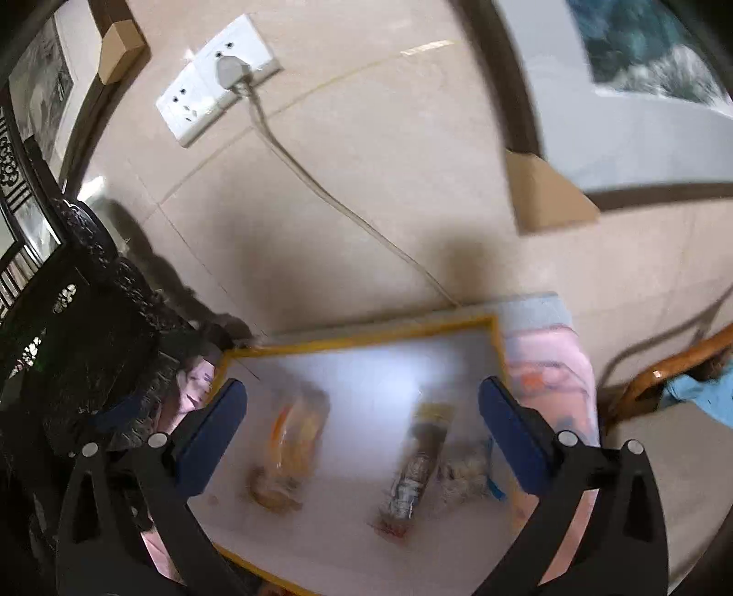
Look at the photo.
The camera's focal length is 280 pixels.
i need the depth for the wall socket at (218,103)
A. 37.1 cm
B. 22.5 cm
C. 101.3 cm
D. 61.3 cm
B
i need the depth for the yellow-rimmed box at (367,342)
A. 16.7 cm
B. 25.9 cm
B
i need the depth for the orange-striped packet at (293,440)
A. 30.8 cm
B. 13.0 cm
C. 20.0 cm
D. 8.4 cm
A
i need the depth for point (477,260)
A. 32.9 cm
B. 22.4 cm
A
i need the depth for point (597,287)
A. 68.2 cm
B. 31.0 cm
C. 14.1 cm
B
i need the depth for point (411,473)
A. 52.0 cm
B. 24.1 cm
B
